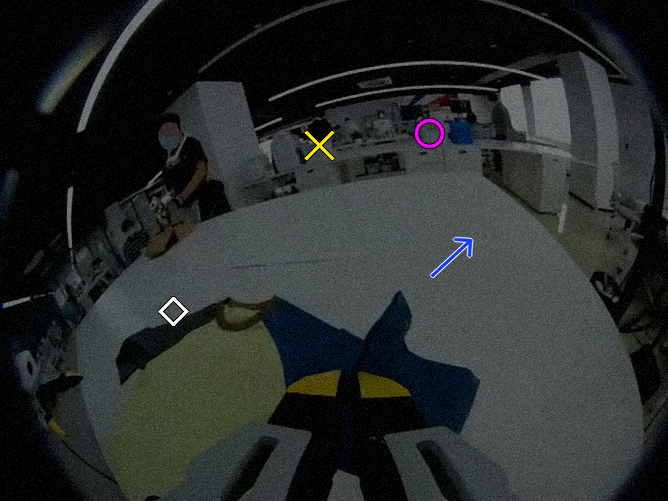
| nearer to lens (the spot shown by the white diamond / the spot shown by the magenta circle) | The spot shown by the white diamond |
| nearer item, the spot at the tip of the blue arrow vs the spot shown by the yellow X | The spot at the tip of the blue arrow |
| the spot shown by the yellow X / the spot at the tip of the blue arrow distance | 223.0 centimeters |
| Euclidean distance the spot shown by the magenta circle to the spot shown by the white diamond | 236.8 centimeters |
